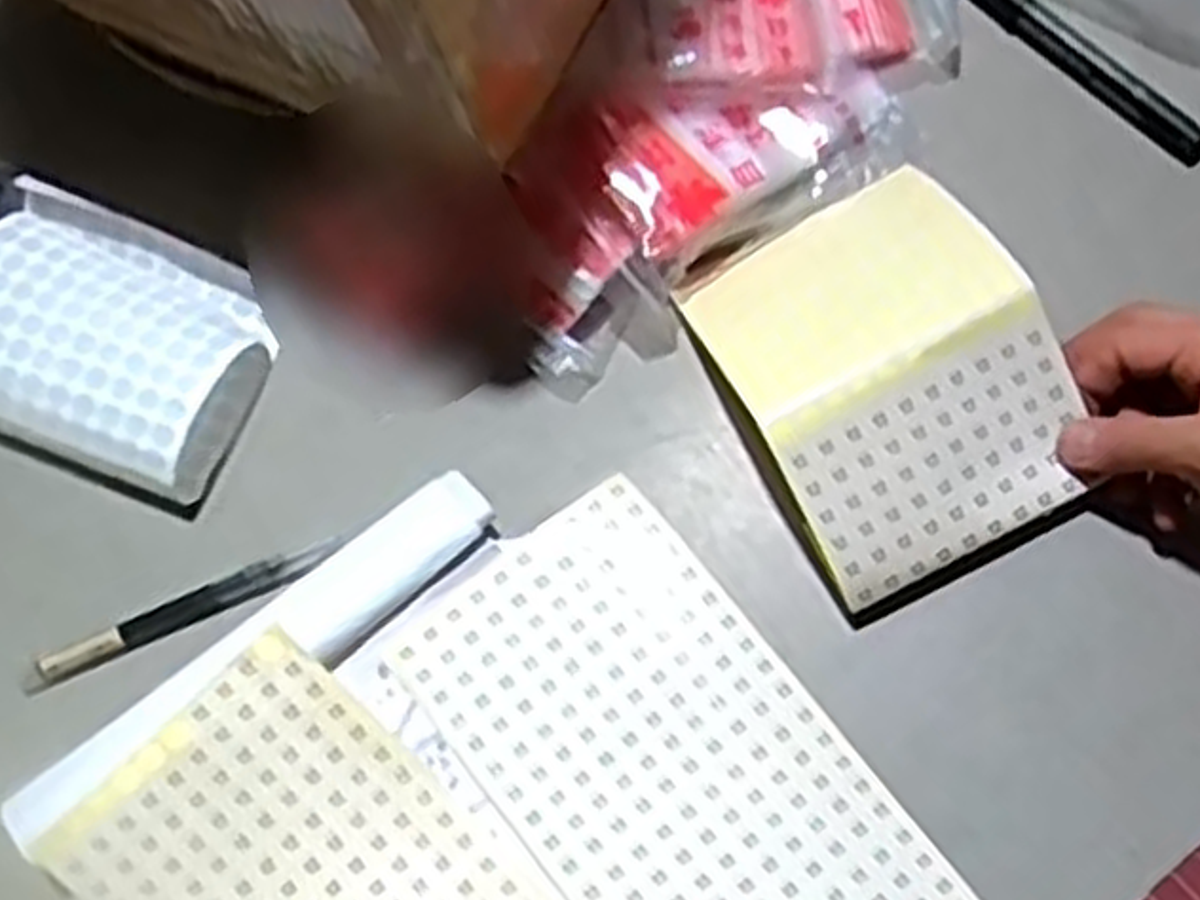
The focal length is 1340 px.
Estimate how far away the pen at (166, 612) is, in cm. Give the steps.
Edge pixels: (30, 677), (341, 543)
True span parallel to the image plane ≈ 14.0 cm
Span in pixels = √((341 - 30)² + (677 - 543)²) = 339 px
Depth = focal length × true span / span in pixels = 1340 × 14.0 / 339 = 55.3 cm
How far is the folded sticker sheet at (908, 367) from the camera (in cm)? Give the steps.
Edge pixels: (810, 215), (997, 553)
True span parallel to the image plane ≈ 15.5 cm
Span in pixels = √((997 - 810)² + (553 - 215)²) = 386 px
Depth = focal length × true span / span in pixels = 1340 × 15.5 / 386 = 53.8 cm
